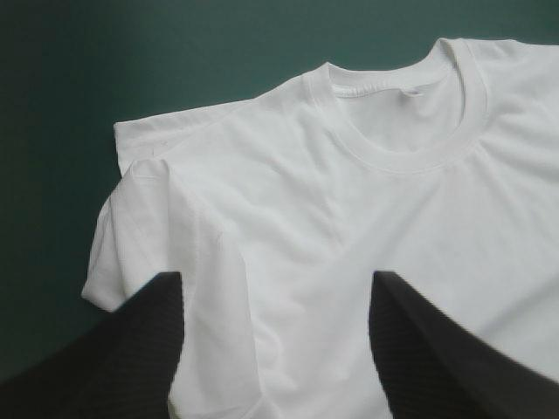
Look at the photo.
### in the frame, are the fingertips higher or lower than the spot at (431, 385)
Higher.

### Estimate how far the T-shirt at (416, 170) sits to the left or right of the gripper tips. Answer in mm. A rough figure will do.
126 millimeters right.

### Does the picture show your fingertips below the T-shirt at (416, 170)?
Yes.

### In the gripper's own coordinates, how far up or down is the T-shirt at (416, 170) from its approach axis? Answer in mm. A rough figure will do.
51 millimeters down.

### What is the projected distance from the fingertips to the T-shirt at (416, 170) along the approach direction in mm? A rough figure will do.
265 millimeters.

